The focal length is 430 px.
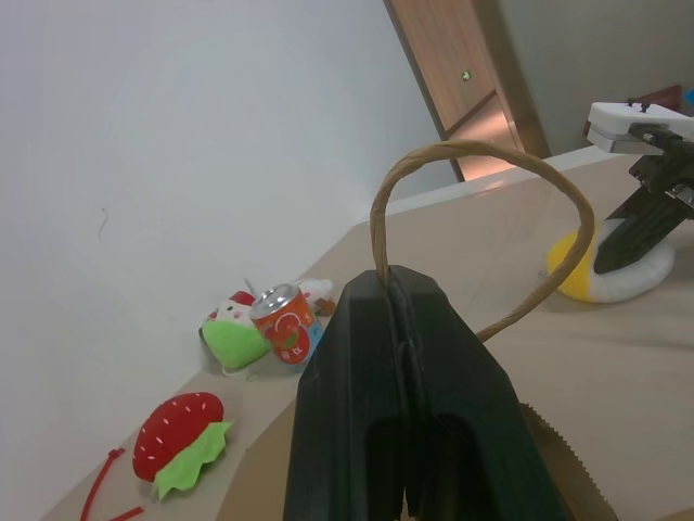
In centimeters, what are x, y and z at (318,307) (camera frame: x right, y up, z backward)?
(-4.0, -6.5, -58.6)

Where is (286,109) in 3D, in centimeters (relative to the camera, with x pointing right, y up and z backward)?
(-12.0, 29.7, -85.0)

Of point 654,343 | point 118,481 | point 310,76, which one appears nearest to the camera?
point 654,343

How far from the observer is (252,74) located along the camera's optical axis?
2.661 ft

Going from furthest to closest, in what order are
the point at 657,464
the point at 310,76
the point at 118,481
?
the point at 310,76 > the point at 118,481 > the point at 657,464

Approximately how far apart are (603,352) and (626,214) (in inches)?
4.28

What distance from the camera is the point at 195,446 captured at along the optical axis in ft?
1.336

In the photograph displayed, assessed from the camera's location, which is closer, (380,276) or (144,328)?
(380,276)

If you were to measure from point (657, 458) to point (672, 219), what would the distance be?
0.570 ft

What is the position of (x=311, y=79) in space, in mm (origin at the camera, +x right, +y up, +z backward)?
(-76, 379, -909)

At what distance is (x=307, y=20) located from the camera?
923mm

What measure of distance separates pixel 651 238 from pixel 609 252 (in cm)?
2.9

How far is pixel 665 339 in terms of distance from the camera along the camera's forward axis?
0.298 meters

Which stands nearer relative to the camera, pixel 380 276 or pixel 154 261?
pixel 380 276

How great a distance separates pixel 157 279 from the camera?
24.16 inches

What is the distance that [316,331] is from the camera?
1.590 feet

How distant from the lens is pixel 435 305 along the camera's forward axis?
0.074 meters

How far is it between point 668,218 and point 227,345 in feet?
1.556

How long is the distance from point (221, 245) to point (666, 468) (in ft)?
2.019

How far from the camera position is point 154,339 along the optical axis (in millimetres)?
594

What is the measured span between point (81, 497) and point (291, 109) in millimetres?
707

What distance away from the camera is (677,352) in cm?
28.5

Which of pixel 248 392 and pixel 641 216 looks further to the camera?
pixel 248 392
